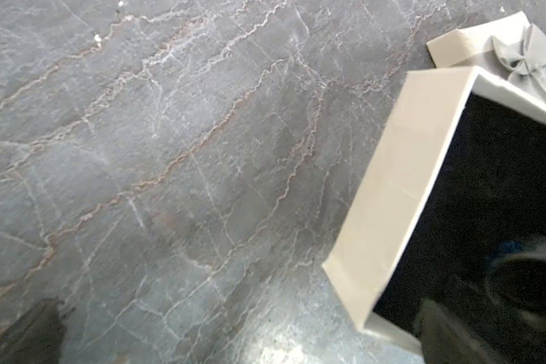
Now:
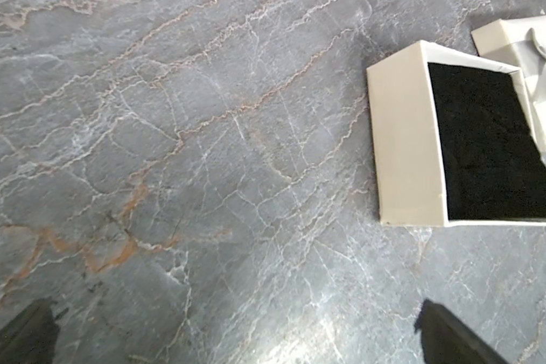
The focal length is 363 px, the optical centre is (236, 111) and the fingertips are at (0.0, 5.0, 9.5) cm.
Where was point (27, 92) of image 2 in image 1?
out of view
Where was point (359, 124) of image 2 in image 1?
[299, 177]
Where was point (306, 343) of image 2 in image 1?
out of view
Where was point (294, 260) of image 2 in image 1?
out of view
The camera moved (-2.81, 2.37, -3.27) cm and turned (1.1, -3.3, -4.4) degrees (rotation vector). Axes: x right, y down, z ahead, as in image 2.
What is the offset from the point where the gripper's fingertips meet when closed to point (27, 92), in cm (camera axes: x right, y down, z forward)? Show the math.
Same point in image 1: out of view, so can't triangulate
Depth ≈ 12.0 cm
Right of the camera = (x - centre x) * depth / focal length = (27 - 236) * 12.0 / 363 = -6.9 cm
Down from the camera = (y - centre y) * depth / focal length = (92 - 111) * 12.0 / 363 = -0.6 cm
From the fingertips = (right, down, depth) - fingertips = (-6.9, -0.6, 12.0) - (0.0, 5.0, 9.5) = (-6.9, -5.6, 2.5) cm
Between the fingers? no
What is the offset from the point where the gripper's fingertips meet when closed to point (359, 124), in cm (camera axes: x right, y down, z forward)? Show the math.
Same point in image 1: (299, 177)
Lens distortion: small
Without the rotation = (299, 177) rotated by (-1.1, 3.3, 4.4) degrees = (315, 191)
Parallax in y = 191 - 124 = 67 px
Pixels from centre = 191 - 111 = 80 px
Depth = (focal length * move down - pixels from centre * move ahead) / parallax = (363 * 2.37 - 80 * (-3.27)) / 67 = (860.31 - (-261.6)) / 67 = 1121.91 / 67 = 16.7 cm
Right of the camera = (x - centre x) * depth / focal length = (359 - 236) * 16.7 / 363 = 5.7 cm
Down from the camera = (y - centre y) * depth / focal length = (124 - 111) * 16.7 / 363 = 0.6 cm
From the fingertips = (right, down, depth) - fingertips = (5.7, 0.6, 16.7) - (0.0, 5.0, 9.5) = (5.7, -4.4, 7.2) cm
Between the fingers? no
